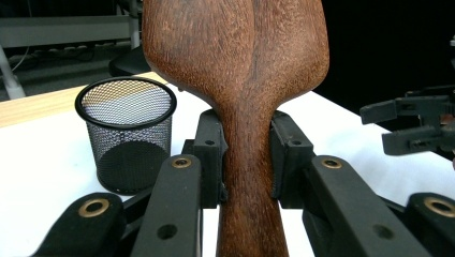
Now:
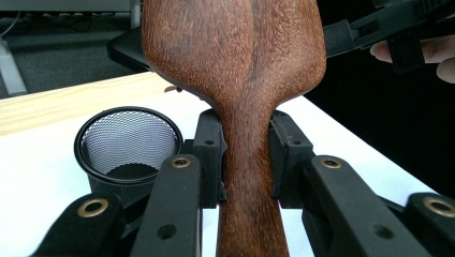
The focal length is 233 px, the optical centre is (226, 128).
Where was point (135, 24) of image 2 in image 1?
[135, 47]
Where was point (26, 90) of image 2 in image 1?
hidden
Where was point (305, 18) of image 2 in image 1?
moved
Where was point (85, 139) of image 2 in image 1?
[83, 102]
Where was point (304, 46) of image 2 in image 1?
moved
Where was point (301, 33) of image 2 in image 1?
moved
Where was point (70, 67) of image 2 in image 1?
hidden
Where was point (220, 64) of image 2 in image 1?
moved
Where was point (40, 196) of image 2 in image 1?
[45, 172]
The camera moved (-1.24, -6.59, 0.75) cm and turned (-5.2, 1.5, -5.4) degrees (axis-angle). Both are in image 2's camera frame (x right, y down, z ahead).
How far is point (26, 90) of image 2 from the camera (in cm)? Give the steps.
Match in image 1: hidden, so can't triangulate
Depth by eye ≈ 111.2 cm
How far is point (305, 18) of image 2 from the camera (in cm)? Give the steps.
Match in image 1: it moved, so can't triangulate
Depth by eye ≈ 9.8 cm
